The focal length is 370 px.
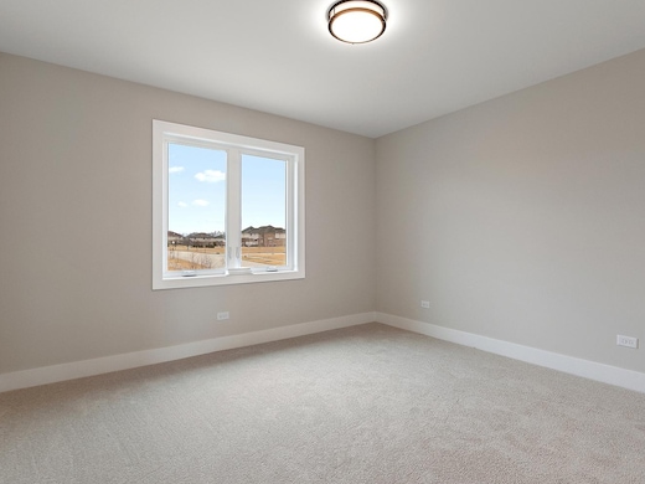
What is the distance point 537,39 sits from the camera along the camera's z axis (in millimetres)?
2744

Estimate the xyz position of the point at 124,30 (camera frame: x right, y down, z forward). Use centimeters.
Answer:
(-145, -156, 284)

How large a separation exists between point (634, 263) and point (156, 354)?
441 cm

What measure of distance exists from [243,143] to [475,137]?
269 centimetres

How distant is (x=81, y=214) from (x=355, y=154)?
11.1 ft

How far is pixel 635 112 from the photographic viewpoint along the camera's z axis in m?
2.88

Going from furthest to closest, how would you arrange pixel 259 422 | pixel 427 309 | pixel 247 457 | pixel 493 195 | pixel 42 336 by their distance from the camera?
pixel 427 309 → pixel 493 195 → pixel 42 336 → pixel 259 422 → pixel 247 457

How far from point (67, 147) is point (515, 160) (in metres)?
4.28

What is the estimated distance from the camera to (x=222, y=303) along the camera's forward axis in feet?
14.0

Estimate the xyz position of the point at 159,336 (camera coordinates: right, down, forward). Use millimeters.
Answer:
(-1617, 947, 3865)

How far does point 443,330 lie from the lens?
14.8 ft

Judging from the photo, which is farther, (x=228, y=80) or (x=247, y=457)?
(x=228, y=80)

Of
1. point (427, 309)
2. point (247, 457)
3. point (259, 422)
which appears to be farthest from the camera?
point (427, 309)

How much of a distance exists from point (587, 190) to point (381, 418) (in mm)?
2680

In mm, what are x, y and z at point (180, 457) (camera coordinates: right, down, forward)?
(-791, 1210, 2177)

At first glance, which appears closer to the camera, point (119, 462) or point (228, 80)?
point (119, 462)

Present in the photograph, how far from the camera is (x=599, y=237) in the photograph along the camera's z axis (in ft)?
10.2

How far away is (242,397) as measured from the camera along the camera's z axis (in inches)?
117

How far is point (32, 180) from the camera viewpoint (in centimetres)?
331

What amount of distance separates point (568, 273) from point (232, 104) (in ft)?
12.9

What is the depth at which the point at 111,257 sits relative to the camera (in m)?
3.64

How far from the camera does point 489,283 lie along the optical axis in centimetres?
401
